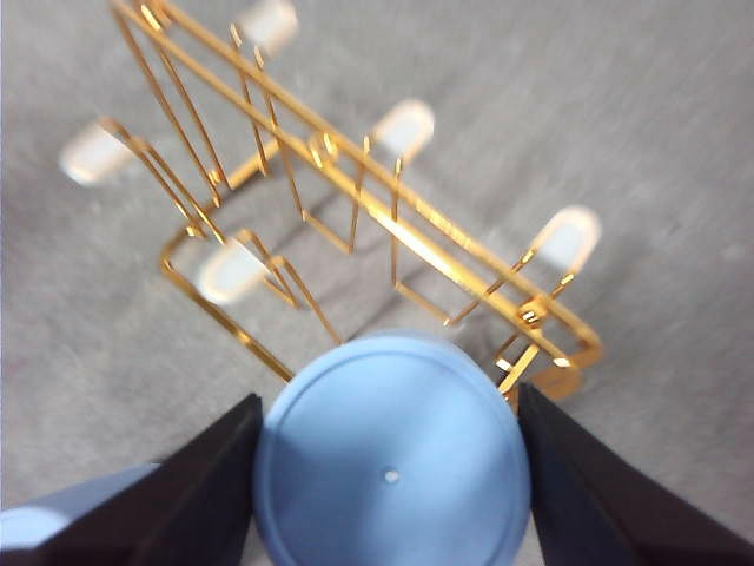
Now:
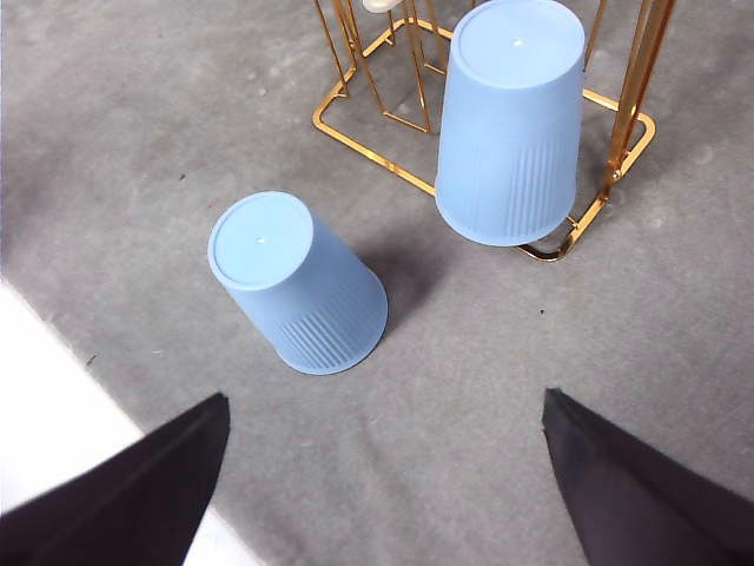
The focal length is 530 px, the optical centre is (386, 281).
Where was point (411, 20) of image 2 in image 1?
[292, 142]
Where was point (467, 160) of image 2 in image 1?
hidden
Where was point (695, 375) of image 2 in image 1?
out of view
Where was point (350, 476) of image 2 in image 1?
out of view
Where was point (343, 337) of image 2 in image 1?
out of view
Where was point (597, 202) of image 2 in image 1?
hidden
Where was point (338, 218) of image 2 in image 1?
[179, 408]
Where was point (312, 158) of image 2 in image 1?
[154, 317]
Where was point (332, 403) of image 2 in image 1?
out of view
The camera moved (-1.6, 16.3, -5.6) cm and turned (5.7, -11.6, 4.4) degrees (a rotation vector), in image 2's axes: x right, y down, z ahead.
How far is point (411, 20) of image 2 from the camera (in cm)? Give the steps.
Match in image 1: (292, 142)
Lens distortion: small
Without the rotation = (292, 142) rotated by (-5.7, 11.6, -4.4) degrees = (393, 202)
Shift in y = 202 - 20 = 182 px
Pixels from centre = 202 - 281 = -79 px
Depth = (focal length * move down - pixels from centre * move ahead) / shift = (530 * 16.3 - (-79) * (-5.6)) / 182 = (8639 - 442.4) / 182 = 8196.6 / 182 = 45.0 cm
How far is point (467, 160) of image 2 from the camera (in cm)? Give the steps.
Match in image 1: hidden, so can't triangulate
Depth by eye: about 25.4 cm
